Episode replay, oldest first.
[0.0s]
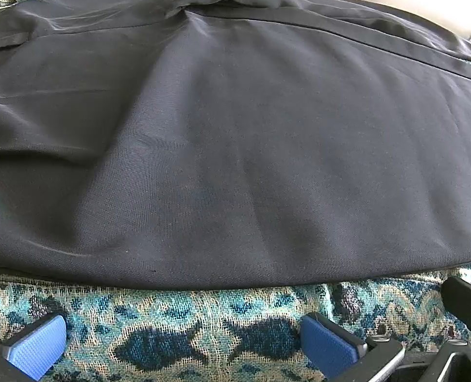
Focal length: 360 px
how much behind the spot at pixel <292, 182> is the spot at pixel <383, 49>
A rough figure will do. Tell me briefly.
Roughly 11 centimetres farther from the camera.
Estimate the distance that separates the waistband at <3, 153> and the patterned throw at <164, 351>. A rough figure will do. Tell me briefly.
About 13 centimetres apart.
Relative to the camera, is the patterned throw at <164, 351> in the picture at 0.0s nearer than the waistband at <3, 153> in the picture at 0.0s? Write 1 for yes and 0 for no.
1
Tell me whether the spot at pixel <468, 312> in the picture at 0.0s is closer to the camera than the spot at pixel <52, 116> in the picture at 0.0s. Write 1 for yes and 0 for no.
1
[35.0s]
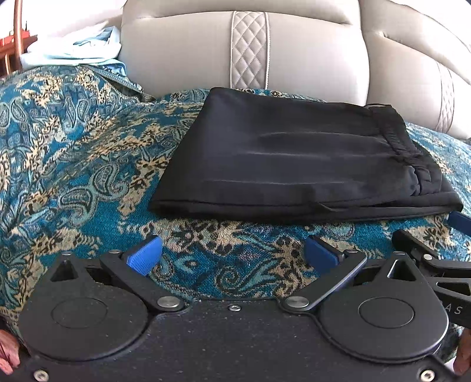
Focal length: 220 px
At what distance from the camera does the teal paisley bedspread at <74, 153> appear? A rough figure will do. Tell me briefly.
Somewhere near 27 centimetres.
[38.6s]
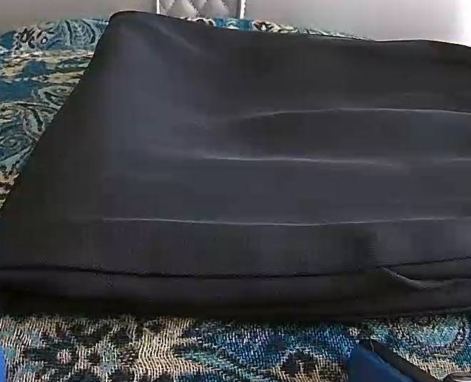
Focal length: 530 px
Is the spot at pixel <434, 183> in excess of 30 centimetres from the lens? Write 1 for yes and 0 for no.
0
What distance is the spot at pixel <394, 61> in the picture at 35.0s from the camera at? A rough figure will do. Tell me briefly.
It's 41 centimetres away.
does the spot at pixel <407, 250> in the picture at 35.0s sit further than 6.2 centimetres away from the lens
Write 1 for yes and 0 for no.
1
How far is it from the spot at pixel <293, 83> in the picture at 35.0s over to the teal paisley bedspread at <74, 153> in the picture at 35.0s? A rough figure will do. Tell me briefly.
Best guess: 46 centimetres.
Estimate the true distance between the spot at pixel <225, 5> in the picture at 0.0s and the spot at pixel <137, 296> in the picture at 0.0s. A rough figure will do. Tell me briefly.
Close to 25 centimetres.
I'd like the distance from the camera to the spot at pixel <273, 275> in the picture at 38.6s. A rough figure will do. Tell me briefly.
Close to 15 centimetres.
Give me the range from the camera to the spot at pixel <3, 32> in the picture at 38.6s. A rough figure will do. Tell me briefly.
Approximately 48 centimetres.
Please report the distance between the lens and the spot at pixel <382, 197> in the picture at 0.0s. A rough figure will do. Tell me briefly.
About 18 centimetres from the camera.
